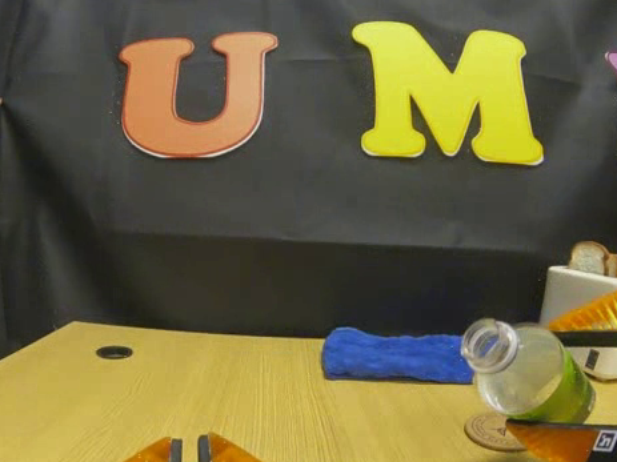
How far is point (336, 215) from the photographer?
0.734 metres

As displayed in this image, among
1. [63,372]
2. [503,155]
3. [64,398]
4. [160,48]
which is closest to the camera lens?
[64,398]

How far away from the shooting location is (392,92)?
2.425ft

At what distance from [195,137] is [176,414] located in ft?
1.847

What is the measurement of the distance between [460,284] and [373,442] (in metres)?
0.429

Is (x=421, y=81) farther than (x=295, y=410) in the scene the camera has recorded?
Yes

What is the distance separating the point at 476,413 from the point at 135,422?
38.1 centimetres

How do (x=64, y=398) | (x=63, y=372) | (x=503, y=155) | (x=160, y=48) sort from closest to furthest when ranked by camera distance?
1. (x=64, y=398)
2. (x=63, y=372)
3. (x=503, y=155)
4. (x=160, y=48)

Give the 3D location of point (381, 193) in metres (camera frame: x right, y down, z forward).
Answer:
(0.130, -0.073, 0.734)

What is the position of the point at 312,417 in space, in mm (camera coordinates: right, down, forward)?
(15, 224, 420)

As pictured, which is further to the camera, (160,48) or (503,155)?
(160,48)

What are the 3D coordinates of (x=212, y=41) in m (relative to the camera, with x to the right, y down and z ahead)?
(-0.168, -0.443, 0.779)

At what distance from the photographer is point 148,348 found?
60.7 cm

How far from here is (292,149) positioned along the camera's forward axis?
2.457 ft

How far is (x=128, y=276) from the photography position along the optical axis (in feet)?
2.469

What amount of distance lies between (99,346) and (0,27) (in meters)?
0.861

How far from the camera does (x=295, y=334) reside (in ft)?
2.449

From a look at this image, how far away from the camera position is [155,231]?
2.440 ft

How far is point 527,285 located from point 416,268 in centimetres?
22.9

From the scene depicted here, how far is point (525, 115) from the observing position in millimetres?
705

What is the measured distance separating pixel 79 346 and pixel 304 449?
0.423m

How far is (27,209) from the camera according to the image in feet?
2.475

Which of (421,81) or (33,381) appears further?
(421,81)
